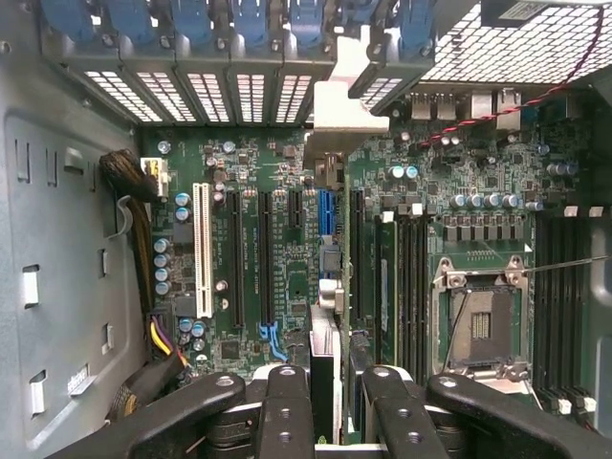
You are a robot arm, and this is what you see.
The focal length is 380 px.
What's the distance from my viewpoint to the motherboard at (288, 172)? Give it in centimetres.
25.5 cm.
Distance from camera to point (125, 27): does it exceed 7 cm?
Yes.
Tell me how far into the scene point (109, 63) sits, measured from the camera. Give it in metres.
0.143 m.
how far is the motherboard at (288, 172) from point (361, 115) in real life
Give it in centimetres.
14.2 cm.
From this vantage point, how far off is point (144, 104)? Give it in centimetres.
19.7 cm.
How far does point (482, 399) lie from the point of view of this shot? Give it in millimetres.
94 mm.
